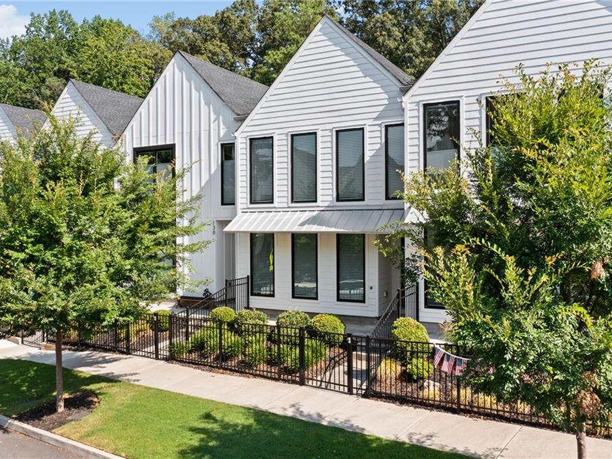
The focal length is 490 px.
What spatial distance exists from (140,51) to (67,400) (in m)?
40.2

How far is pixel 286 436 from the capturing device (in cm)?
787

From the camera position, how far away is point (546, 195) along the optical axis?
4.56 meters

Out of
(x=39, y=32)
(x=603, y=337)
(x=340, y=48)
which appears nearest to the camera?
(x=603, y=337)

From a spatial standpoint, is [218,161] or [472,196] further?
[218,161]

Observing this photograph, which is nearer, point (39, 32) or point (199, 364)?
point (199, 364)

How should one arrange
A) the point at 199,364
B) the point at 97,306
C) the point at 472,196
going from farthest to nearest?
the point at 199,364 → the point at 97,306 → the point at 472,196

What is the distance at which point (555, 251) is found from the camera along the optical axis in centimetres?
464

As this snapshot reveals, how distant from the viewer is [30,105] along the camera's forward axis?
4587cm

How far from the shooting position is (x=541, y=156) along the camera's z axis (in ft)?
15.0

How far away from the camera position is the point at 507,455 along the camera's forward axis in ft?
23.0

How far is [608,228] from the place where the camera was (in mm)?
4353

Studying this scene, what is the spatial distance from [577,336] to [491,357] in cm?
77

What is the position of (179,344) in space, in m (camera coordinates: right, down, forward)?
(-3.24, 2.94, 12.60)

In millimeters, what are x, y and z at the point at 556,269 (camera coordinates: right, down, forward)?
(2413, 390, 4671)

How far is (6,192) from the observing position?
8810 mm

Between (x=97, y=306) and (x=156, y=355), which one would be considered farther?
(x=156, y=355)

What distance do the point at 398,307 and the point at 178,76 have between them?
12.4 m

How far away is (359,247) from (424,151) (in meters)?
3.61

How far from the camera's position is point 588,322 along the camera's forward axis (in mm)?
4054

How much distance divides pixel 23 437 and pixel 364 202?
10.2 metres

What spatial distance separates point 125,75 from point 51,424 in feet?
122

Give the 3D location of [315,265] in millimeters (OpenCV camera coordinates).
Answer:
(295, 1169, 15693)
